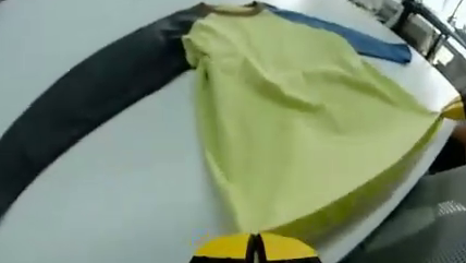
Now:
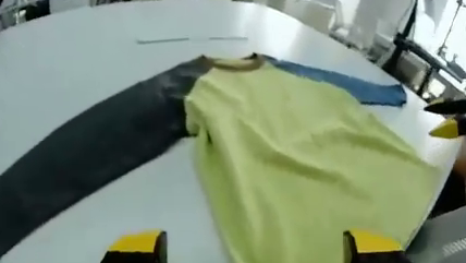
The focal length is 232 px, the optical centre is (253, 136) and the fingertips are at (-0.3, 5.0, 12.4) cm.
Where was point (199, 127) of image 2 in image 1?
[198, 60]
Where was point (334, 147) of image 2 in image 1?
[328, 88]
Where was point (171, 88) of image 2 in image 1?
[171, 31]
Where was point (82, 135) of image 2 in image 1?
[84, 79]
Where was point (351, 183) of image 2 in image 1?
[341, 121]
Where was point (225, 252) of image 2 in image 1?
[206, 168]
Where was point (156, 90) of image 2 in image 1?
[156, 33]
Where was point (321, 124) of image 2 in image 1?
[316, 66]
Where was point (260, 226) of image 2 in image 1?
[245, 148]
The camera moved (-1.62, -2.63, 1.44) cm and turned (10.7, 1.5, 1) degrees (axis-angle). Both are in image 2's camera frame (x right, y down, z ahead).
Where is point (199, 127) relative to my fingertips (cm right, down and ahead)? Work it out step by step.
Match in image 1: (198, 60)
Lens distortion: too large to triangulate
Depth by eye ≈ 26.9 cm
Right of the camera ≈ -6.4 cm
Down from the camera ≈ -1.2 cm
Offset = (right, down, depth) − fingertips = (-6.4, -1.2, 26.9) − (-0.3, 5.0, 12.4) = (-6.1, -6.2, 14.5) cm
Is that point where the fingertips would close? no
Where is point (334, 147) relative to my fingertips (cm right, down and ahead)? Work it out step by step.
Match in image 1: (328, 88)
Lens distortion: too large to triangulate
Depth by eye ≈ 30.1 cm
Right of the camera ≈ 11.0 cm
Down from the camera ≈ 1.5 cm
Offset = (right, down, depth) − fingertips = (11.0, 1.5, 30.1) − (-0.3, 5.0, 12.4) = (11.3, -3.5, 17.7) cm
Is that point where the fingertips would close? no
